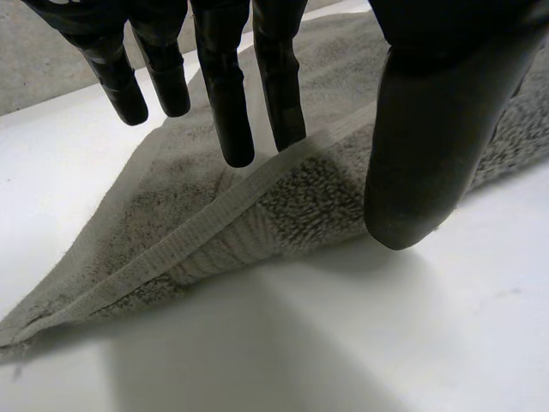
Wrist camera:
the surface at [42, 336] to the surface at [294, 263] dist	5.9 in
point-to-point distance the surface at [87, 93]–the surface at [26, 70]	3.9 in
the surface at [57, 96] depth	22.2 in
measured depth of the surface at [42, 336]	7.5 in
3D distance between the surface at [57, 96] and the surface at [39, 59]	2.3 in
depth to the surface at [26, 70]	20.9 in
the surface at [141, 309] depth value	7.6 in
